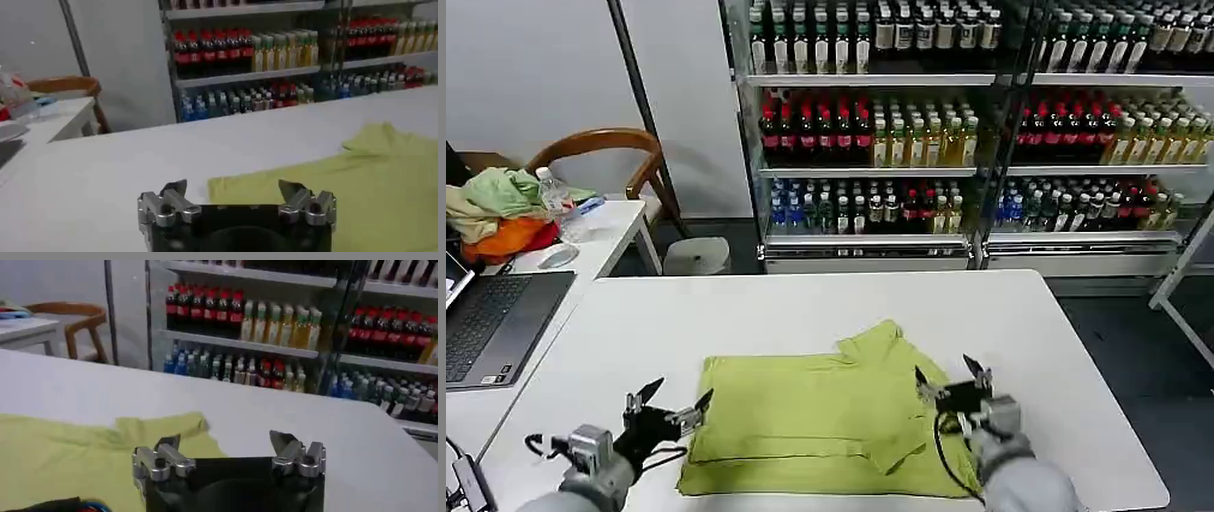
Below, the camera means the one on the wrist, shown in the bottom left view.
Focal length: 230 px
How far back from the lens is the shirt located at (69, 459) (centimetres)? 30.8 centimetres
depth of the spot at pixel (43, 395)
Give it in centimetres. 44.9 centimetres
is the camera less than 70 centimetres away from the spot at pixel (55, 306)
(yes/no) No
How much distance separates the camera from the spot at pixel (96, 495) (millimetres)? 264 millimetres
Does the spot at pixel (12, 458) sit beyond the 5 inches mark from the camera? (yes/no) Yes
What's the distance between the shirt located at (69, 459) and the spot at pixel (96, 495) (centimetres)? 8.1 centimetres
